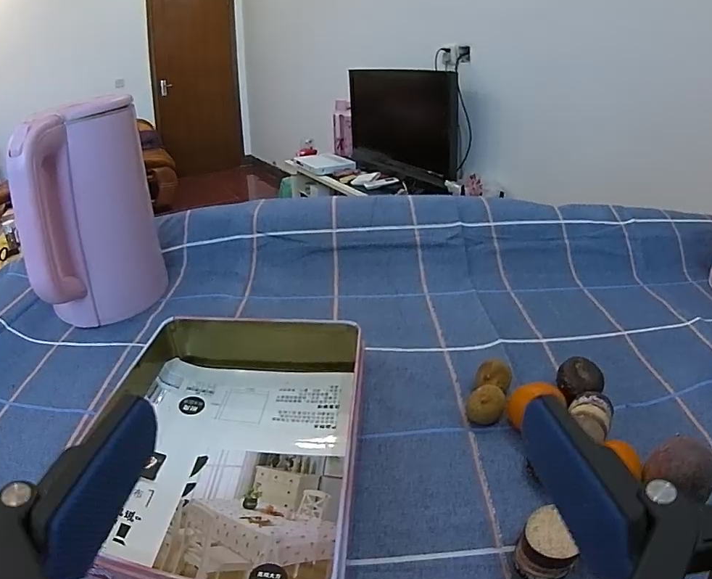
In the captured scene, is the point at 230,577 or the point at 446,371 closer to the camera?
the point at 230,577

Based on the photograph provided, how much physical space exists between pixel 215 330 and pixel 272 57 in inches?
141.90

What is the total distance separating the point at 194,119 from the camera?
12.796 ft

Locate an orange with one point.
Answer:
(528, 394)

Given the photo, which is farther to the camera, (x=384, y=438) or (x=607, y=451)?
(x=384, y=438)

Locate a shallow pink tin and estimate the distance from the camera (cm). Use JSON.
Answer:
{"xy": [247, 473], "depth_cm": 24.5}

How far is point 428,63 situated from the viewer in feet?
5.90

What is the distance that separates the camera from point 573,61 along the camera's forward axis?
118.4 centimetres

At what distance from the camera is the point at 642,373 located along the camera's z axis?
30.7cm

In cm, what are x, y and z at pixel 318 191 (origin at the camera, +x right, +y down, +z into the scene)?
(-19.1, -50.6, 224.6)

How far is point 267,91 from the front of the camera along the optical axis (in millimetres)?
3556

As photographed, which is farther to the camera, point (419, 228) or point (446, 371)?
point (419, 228)

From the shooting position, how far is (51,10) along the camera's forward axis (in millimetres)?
2697

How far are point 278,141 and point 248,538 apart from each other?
3686 mm

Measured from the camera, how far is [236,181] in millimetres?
3834

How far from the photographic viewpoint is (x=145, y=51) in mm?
3364

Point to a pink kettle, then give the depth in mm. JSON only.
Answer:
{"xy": [85, 210], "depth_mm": 341}

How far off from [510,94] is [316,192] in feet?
3.76

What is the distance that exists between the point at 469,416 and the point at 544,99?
1.43m

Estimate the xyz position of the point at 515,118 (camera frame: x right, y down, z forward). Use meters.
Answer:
(0.599, -0.629, 1.492)
